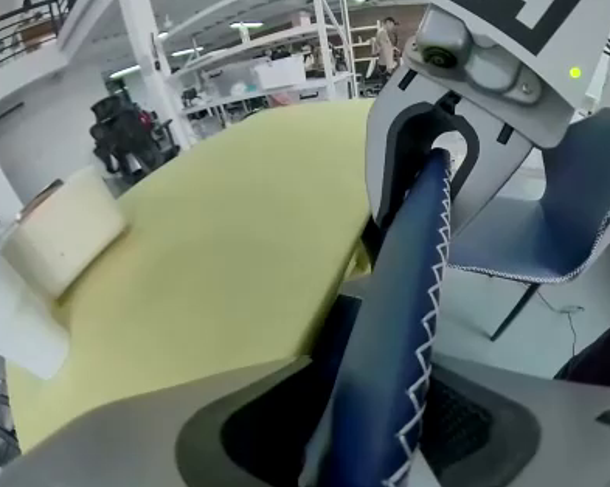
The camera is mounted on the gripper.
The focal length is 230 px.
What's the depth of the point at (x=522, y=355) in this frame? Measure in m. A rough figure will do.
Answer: 0.65 m
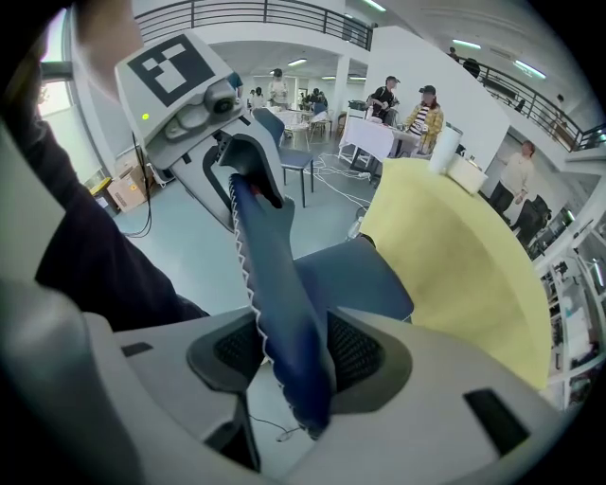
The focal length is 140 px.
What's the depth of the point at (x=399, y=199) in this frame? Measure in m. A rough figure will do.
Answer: 0.51 m
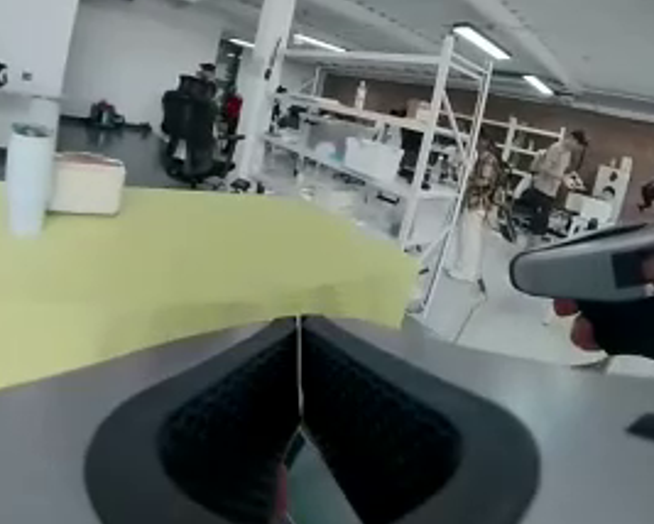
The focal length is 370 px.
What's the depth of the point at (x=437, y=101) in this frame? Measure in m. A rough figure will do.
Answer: 2.03 m
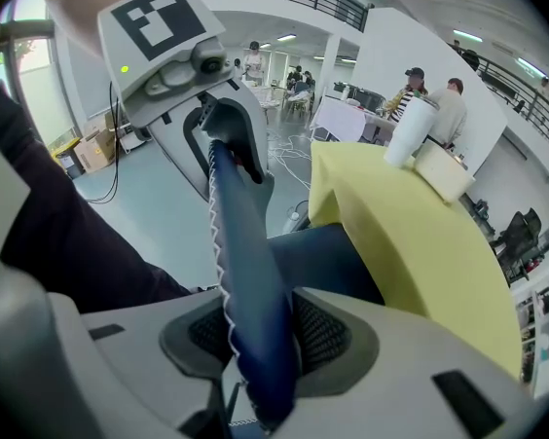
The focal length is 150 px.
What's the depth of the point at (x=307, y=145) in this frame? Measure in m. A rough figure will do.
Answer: 2.09 m
